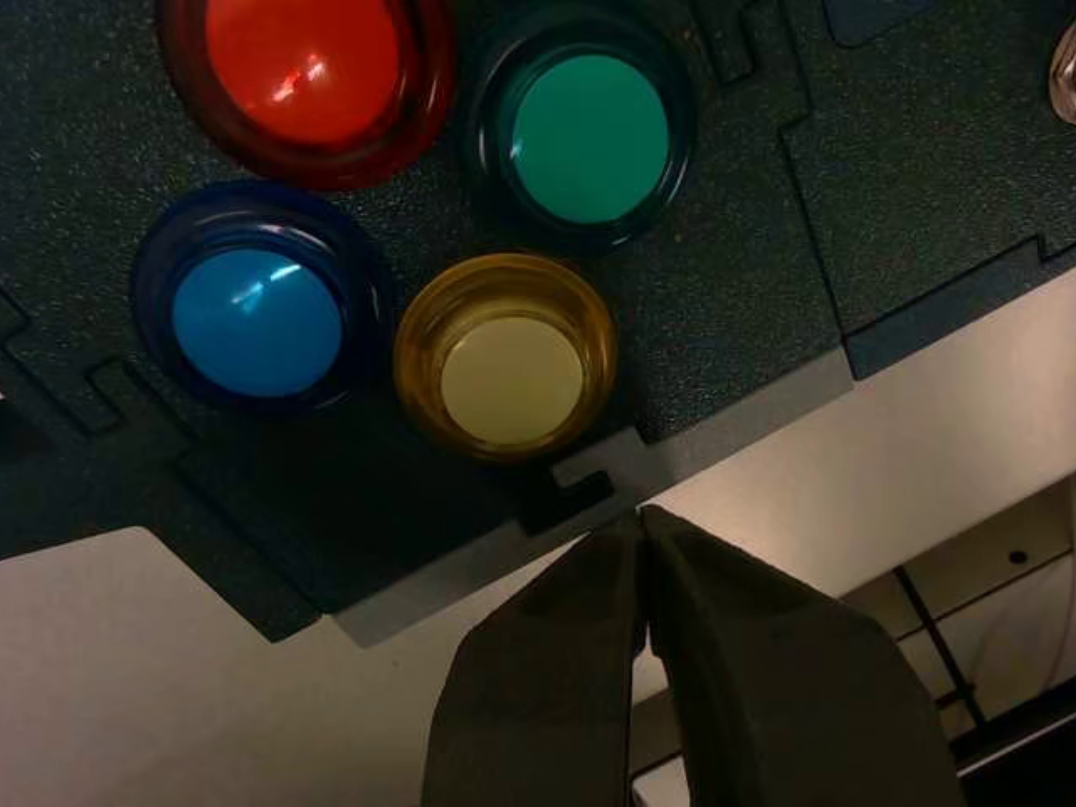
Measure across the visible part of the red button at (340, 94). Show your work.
Real size: about 3.0 cm
Endpoints: (180, 94), (453, 94)
Size in pixels = 453 - 180 = 273 px
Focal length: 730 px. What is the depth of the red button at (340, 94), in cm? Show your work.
Depth = focal length * real size / size in pixels = 730 * 3.0 / 273 = 8.0 cm
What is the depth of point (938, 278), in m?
0.12
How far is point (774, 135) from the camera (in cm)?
10.3
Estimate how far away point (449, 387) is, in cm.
10.1
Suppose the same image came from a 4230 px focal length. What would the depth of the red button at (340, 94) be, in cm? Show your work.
Depth = focal length * real size / size in pixels = 4230 * 3.0 / 273 = 46.5 cm
